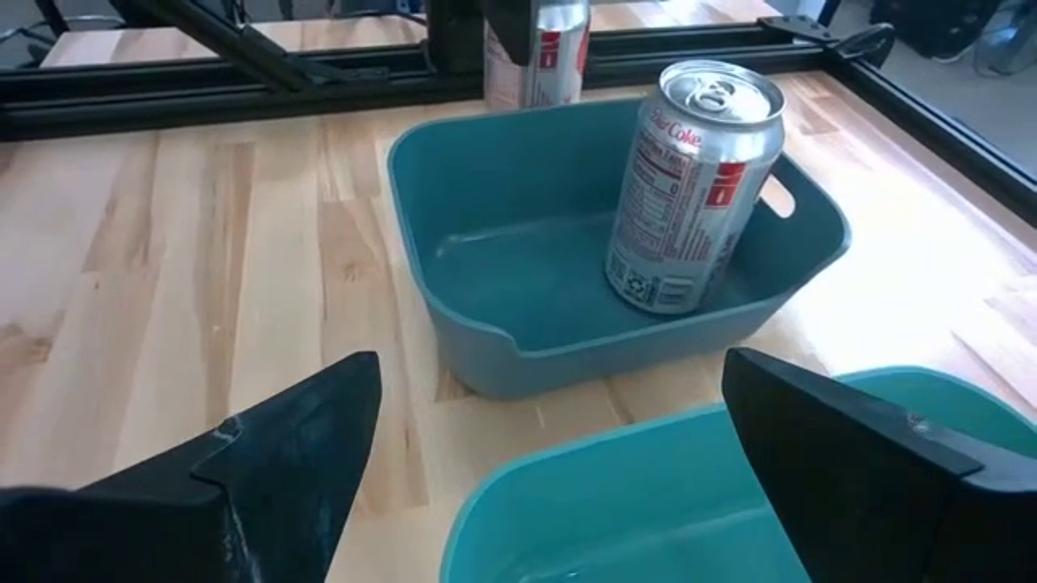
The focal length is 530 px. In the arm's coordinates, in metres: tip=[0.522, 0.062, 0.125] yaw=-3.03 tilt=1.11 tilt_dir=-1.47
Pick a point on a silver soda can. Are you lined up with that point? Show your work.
Silver soda can: pixel (710, 131)
Where the gripper would land, going straight down: (536, 553)
Gap right in the picture ~ 0.071 m
Gap up in the picture ~ 0.138 m
Picture right, in the arm's axes = (cos(yaw), sin(yaw)) = (cos(-3.03), sin(-3.03)) = (-0.994, -0.111)
Picture up, in the arm's axes = (-sin(yaw), cos(yaw)) = (0.111, -0.994)
Move = gap right * picture right + gap up * picture up = 0.071 * (-0.994, -0.111) + 0.138 * (0.111, -0.994) = (-0.055, -0.145) m
New position = tip + move = (0.522, 0.062) + (-0.055, -0.145) = (0.467, -0.083) m
Length of the move = sqrt((-0.055)**2 + (-0.145)**2) = 0.155 m
Lined up (within 0.02 m)? 0.155 >= 0.02, so no
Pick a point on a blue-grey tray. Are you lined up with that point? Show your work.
Blue-grey tray: pixel (506, 177)
Where the gripper would land, going straight down: (536, 553)
Gap right in the picture ~ -0.015 m
Gap up in the picture ~ 0.204 m
Picture right, in the arm's axes = (cos(yaw), sin(yaw)) = (cos(-3.03), sin(-3.03)) = (-0.994, -0.111)
Picture up, in the arm's axes = (-sin(yaw), cos(yaw)) = (0.111, -0.994)
Move = gap right * picture right + gap up * picture up = -0.015 * (-0.994, -0.111) + 0.204 * (0.111, -0.994) = (0.038, -0.201) m
New position = tip + move = (0.522, 0.062) + (0.038, -0.201) = (0.560, -0.139) m
Length of the move = sqrt(0.038**2 + (-0.201)**2) = 0.205 m
Lined up (within 0.02 m)? 0.205 >= 0.02, so no
